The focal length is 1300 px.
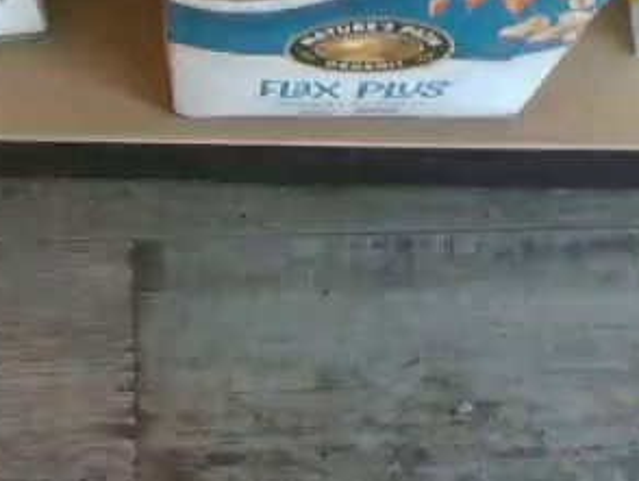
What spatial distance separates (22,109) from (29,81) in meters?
0.011

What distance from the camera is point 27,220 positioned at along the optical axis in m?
0.546

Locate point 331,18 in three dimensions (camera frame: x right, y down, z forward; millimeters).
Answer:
(3, -63, 381)

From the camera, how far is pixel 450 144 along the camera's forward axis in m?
0.487

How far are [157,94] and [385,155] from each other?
0.090 meters

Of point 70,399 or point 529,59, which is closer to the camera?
point 529,59

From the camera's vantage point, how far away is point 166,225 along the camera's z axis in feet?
1.804

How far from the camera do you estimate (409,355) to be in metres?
0.549

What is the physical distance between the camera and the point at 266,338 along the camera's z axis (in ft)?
1.790

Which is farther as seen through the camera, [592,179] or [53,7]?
[592,179]

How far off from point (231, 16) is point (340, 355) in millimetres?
207

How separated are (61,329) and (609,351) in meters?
0.228

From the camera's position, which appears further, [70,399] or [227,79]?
[70,399]

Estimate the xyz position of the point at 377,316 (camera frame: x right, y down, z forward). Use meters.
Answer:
(0.024, 0.032, 0.551)

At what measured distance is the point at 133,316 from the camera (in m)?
0.543

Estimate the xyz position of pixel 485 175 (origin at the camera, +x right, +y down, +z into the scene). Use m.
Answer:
(0.066, -0.026, 0.536)

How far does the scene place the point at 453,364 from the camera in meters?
0.550

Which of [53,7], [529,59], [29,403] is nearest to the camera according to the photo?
[529,59]

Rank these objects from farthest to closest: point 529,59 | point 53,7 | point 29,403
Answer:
1. point 29,403
2. point 53,7
3. point 529,59

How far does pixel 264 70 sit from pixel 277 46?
0.061 ft

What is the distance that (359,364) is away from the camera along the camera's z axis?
21.54 inches

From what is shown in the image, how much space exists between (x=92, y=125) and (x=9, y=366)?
12.2 centimetres

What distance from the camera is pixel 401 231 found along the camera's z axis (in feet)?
1.828
